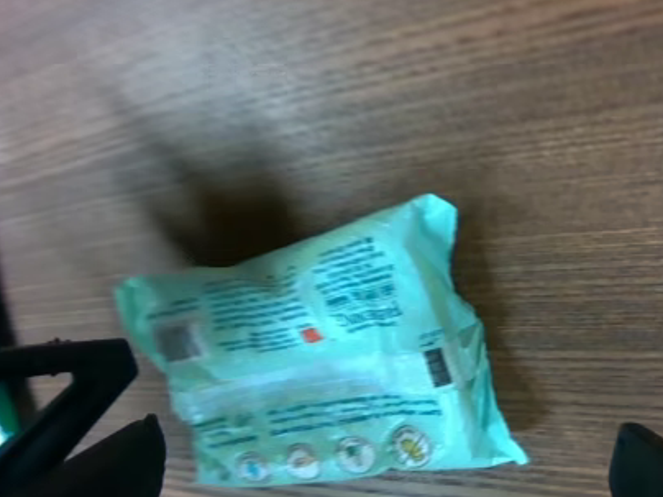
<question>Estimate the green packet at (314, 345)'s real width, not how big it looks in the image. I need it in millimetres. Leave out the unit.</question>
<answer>73</answer>
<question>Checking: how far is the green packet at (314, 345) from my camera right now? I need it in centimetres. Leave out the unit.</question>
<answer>15.7</answer>
